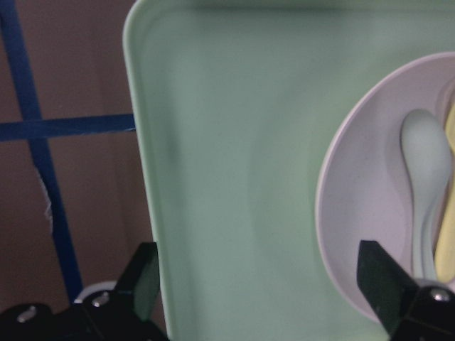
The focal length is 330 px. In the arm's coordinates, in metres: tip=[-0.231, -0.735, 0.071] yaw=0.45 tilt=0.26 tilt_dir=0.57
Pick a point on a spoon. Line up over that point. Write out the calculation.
Spoon: at (425, 149)
Where the gripper would land: (229, 213)
Gap right in the image ~ 0.132 m
Gap up in the image ~ 0.038 m
Image right, in the arm's axes = (cos(yaw), sin(yaw)) = (cos(0.45), sin(0.45)) = (0.900, 0.435)
Image up, in the arm's axes = (-sin(yaw), cos(yaw)) = (-0.435, 0.900)
Move = gap right * image right + gap up * image up = 0.132 * (0.900, 0.435) + 0.038 * (-0.435, 0.900) = (0.102, 0.092) m
Goal = tip + move = (-0.231, -0.735) + (0.102, 0.092) = (-0.129, -0.643) m
Length of the move = sqrt(0.102**2 + 0.092**2) = 0.137 m
Lined up already (within 0.02 m)? 0.137 >= 0.02, so no
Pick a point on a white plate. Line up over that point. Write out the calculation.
White plate: at (364, 202)
Where the gripper would land: (229, 213)
Gap right in the image ~ 0.097 m
Gap up in the image ~ 0.001 m
Image right, in the arm's axes = (cos(yaw), sin(yaw)) = (cos(0.45), sin(0.45)) = (0.900, 0.435)
Image up, in the arm's axes = (-sin(yaw), cos(yaw)) = (-0.435, 0.900)
Move = gap right * image right + gap up * image up = 0.097 * (0.900, 0.435) + 0.001 * (-0.435, 0.900) = (0.087, 0.043) m
Goal = tip + move = (-0.231, -0.735) + (0.087, 0.043) = (-0.144, -0.692) m
Length of the move = sqrt(0.087**2 + 0.043**2) = 0.097 m
Lined up already (within 0.02 m)? 0.097 >= 0.02, so no
